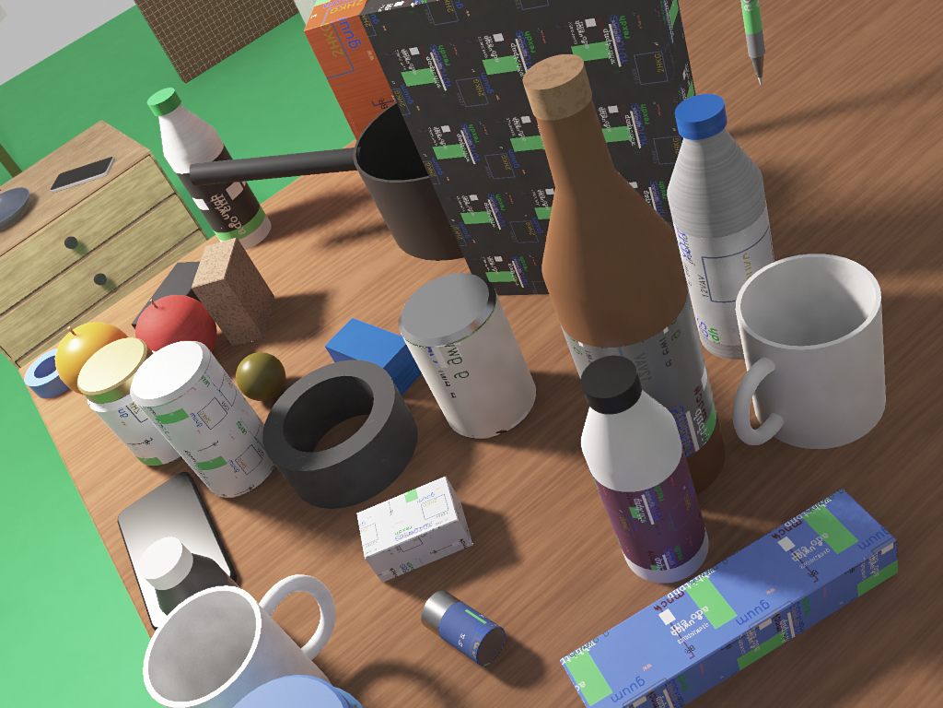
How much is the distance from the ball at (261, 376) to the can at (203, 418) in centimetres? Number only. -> 11.1
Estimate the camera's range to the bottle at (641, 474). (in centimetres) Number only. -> 50.1
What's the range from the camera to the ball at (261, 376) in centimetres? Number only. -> 79.7
